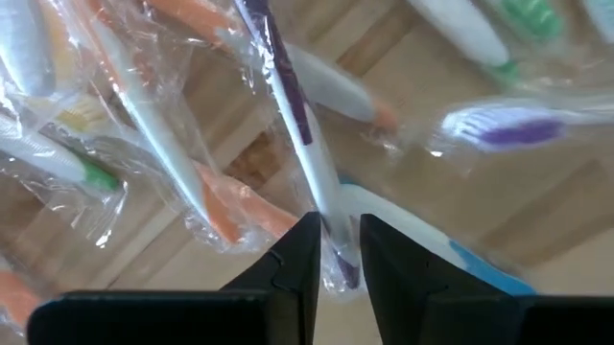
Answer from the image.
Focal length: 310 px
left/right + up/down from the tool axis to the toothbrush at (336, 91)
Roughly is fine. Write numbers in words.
Left: zero centimetres, up: five centimetres
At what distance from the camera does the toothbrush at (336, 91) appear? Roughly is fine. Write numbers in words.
Eleven centimetres
